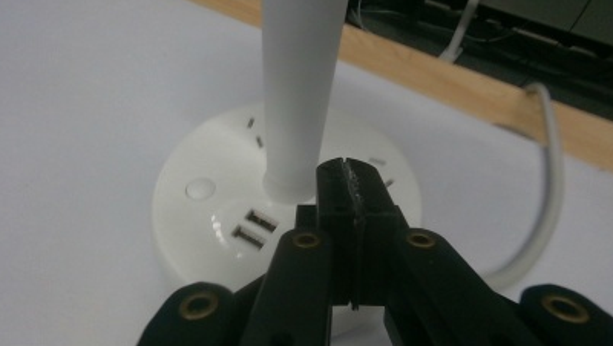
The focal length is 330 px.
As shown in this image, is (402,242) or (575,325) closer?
(575,325)

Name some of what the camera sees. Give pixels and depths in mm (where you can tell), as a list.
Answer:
- stem (299,86): 96 mm
- white cord (547,208)

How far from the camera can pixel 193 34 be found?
0.27m

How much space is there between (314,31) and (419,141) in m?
0.15

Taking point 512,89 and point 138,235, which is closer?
point 138,235

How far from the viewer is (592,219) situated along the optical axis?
0.18m

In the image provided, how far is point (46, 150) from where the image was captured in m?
0.18

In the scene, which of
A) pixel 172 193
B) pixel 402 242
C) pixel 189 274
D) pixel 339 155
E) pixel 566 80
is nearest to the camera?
pixel 402 242

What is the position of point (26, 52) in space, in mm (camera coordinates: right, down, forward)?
(-200, -86, 238)

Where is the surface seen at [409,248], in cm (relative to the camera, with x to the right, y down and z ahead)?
(2.2, 1.6, 7.1)

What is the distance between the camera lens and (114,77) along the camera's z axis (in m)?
0.23

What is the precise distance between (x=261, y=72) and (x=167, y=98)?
6.9 cm

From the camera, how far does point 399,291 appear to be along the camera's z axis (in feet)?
0.23

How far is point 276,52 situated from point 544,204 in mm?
182

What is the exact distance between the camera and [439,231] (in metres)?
0.17

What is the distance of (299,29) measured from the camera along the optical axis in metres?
0.08

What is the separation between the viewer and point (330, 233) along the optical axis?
80 mm

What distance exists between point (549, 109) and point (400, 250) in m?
0.23
